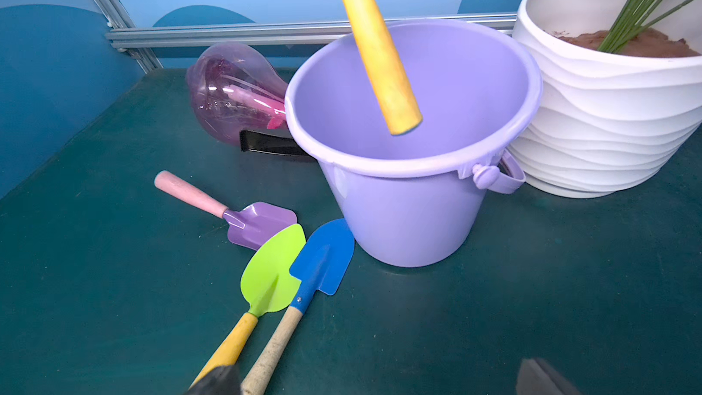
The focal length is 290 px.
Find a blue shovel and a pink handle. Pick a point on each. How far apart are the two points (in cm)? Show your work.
Blue shovel: pixel (320, 266), depth ~ 36.0 cm
Pink handle: pixel (170, 183), depth ~ 40.2 cm
Offset in the image plane ~ 23.6 cm
Depth offset = 40.2 - 36.0 = 4.2 cm
Straight-line distance = sqrt(offset in the image plane**2 + depth offset**2) = sqrt(23.6**2 + 4.2**2) = 24.0 cm
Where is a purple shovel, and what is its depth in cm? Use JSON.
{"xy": [262, 219], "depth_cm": 41.5}
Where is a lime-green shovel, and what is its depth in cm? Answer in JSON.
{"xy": [268, 284], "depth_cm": 35.5}
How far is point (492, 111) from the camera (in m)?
0.286
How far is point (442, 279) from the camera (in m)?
0.336
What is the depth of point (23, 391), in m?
0.322
